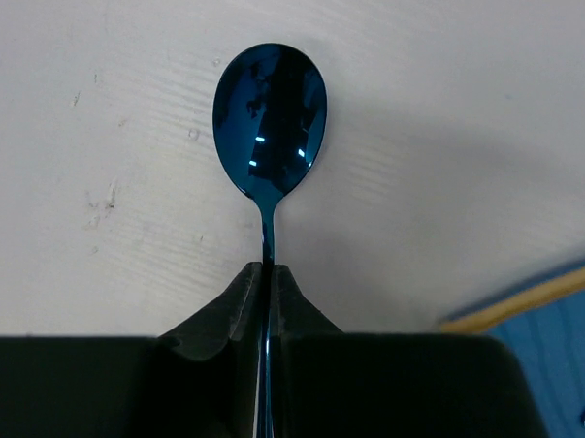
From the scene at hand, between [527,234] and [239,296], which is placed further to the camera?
[527,234]

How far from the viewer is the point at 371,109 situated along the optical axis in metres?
0.149

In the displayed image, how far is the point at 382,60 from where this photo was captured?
0.146 meters

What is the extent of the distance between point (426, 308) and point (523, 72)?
0.325 feet

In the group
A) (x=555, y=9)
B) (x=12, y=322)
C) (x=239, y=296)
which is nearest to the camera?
(x=239, y=296)

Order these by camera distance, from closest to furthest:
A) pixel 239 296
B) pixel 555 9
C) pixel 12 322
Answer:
pixel 239 296 → pixel 555 9 → pixel 12 322

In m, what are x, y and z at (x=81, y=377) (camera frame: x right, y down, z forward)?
(-0.018, 0.014, 0.031)

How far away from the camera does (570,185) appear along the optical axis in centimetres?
15.0

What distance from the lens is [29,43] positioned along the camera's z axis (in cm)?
15.1

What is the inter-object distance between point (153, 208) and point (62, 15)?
84mm

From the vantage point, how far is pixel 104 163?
157mm

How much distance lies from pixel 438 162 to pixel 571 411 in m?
0.118

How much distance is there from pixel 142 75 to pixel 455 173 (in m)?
0.131

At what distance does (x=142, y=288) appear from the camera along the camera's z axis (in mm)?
165

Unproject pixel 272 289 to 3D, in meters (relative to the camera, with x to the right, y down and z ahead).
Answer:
(-0.006, 0.021, 0.114)

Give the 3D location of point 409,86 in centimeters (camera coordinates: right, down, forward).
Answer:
(4.5, -5.1, 14.7)

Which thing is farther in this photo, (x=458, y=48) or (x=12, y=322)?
(x=12, y=322)

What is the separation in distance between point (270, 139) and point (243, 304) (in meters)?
0.065

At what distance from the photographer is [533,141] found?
0.486 feet

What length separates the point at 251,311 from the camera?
9.5 centimetres

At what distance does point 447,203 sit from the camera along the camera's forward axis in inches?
6.03

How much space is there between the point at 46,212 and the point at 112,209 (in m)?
0.031

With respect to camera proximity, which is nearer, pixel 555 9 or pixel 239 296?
pixel 239 296
